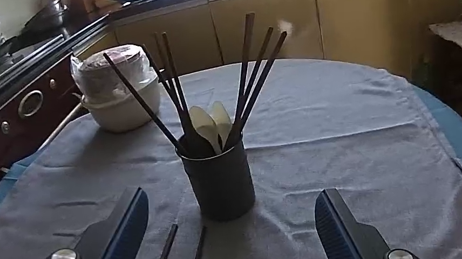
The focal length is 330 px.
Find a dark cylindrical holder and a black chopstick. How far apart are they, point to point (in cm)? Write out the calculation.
Dark cylindrical holder: pixel (221, 180), depth ≈ 37.3 cm
Black chopstick: pixel (170, 238), depth ≈ 38.8 cm
Gap across the image ≈ 10.4 cm
Depth gap = 38.8 - 37.3 = 1.5 cm
Straight-line distance = √(gap across the image² + depth gap²) = √(10.4² + 1.5²) = 10.5 cm
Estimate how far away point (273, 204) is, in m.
0.409
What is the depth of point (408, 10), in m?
1.241
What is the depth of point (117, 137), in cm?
66.8
